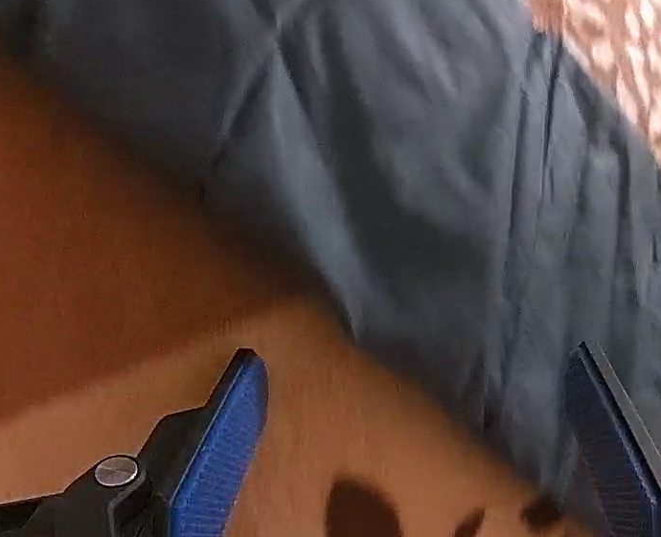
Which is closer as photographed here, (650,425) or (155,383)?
(650,425)

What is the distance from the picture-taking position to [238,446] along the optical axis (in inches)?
4.16

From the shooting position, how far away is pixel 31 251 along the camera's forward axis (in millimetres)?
108

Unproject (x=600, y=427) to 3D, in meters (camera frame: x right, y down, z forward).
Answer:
(0.046, 0.029, 0.093)

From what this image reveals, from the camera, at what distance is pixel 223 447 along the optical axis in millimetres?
98

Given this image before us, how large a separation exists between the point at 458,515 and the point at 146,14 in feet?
0.502

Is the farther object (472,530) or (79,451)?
(472,530)

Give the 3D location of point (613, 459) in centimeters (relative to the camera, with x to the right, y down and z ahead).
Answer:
(4.5, 3.3, 8.5)

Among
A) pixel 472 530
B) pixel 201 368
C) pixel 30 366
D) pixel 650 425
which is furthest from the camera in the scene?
pixel 472 530

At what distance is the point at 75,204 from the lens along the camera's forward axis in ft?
0.376

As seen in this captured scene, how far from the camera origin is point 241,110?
4.56 inches

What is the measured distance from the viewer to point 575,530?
0.609 ft

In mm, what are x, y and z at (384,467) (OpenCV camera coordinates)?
(13, 52, 147)

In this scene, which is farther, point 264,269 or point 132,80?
point 264,269

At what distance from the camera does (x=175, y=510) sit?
0.252ft

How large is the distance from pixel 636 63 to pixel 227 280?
0.295m

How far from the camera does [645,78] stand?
302 mm

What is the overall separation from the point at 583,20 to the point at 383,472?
0.254 m

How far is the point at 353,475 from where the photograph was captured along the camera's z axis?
0.467 ft

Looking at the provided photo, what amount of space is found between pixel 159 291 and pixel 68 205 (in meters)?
0.027

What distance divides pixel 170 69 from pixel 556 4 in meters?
0.225

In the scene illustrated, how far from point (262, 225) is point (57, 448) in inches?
2.52

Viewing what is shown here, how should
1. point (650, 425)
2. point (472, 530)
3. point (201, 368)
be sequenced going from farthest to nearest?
point (472, 530)
point (201, 368)
point (650, 425)
